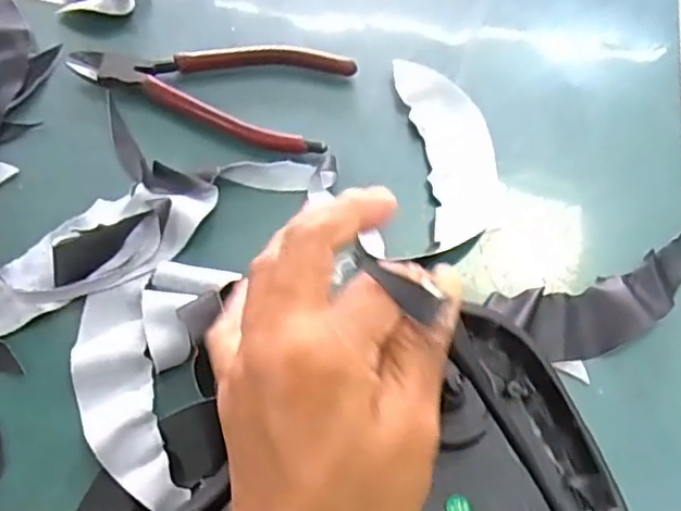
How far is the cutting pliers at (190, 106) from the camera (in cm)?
37.7
